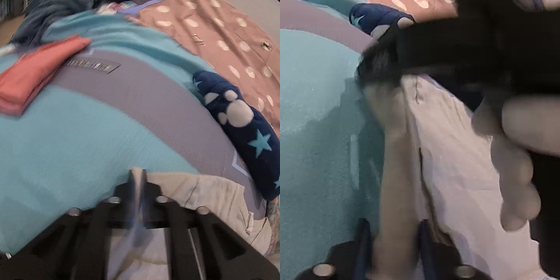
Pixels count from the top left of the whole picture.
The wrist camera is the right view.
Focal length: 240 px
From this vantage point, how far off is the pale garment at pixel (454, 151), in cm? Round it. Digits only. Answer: 23
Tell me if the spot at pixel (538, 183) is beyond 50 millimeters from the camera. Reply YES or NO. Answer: YES
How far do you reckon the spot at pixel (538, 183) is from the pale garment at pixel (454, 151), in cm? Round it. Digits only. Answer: 13
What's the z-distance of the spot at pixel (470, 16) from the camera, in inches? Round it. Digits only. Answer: 3
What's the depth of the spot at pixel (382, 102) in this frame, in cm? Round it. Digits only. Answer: 15
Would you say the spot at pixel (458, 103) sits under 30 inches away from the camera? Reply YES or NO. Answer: YES
